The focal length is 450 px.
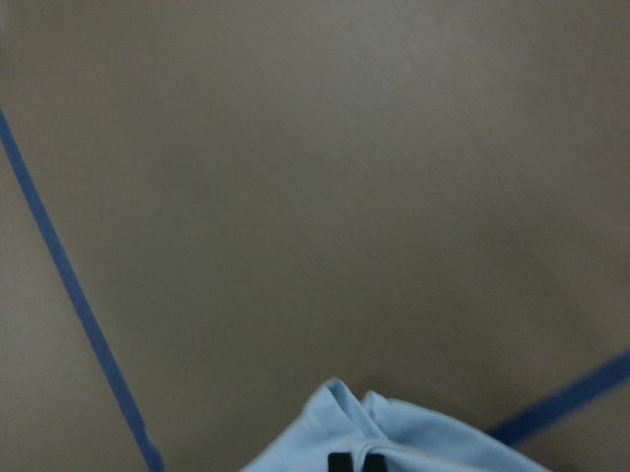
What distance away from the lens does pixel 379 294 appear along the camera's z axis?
22.2 cm

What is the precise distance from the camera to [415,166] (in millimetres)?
224

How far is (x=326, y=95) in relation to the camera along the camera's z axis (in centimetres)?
24.2

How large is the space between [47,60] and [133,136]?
98 mm

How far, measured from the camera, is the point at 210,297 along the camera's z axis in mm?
255

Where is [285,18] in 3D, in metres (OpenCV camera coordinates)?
(-0.017, -0.122, 0.257)

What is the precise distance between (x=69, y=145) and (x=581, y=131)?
0.976 feet

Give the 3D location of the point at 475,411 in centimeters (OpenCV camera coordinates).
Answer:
(7.2, 8.0, 20.5)

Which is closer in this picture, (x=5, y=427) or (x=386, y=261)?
(x=386, y=261)

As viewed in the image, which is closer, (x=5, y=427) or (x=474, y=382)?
(x=474, y=382)

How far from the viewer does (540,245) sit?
206 millimetres

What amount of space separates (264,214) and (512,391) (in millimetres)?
148

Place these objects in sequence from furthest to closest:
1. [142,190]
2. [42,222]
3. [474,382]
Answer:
[42,222], [142,190], [474,382]

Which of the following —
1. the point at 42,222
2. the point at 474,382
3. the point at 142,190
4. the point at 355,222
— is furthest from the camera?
the point at 42,222

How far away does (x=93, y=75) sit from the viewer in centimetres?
29.9

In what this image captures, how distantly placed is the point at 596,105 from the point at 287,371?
19.4 cm

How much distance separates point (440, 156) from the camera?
22.2 centimetres

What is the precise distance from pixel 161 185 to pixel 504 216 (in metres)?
0.19

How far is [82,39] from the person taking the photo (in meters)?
0.30

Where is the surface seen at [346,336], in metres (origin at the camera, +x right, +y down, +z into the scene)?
(0.015, 0.051, 0.226)

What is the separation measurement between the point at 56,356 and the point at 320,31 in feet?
0.83

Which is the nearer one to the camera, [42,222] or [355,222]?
[355,222]

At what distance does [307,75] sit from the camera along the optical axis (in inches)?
9.77
